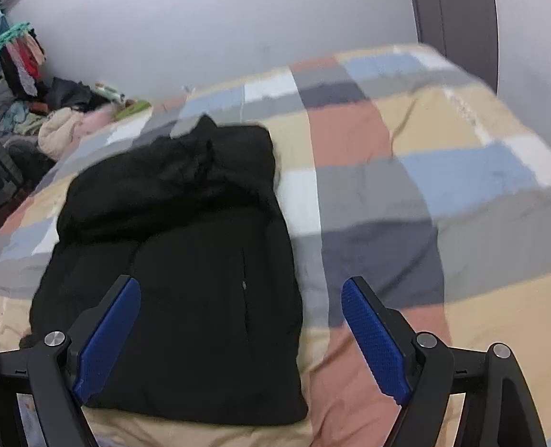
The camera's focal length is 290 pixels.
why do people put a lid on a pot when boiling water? it keeps the heat in so the water boils faster.
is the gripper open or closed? looks open
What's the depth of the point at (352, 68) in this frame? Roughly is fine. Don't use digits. eighty-six centimetres
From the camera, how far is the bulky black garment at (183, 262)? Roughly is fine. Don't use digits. forty-three centimetres
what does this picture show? it shows black and blue robot grippers over a dark garment laid out on a pastel checked cover.
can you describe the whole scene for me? a black piece of clothing is spread out on a surface covered with a patchwork-style fabric in pastel blocks of blue, grey, pink and cream. two black grippers with blue pads reach in from the bottom of the view. there's a pale wall behind, and a jumble of colourful fabric-like things off to the left.
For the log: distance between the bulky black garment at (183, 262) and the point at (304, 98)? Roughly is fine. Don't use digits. sixty-one centimetres
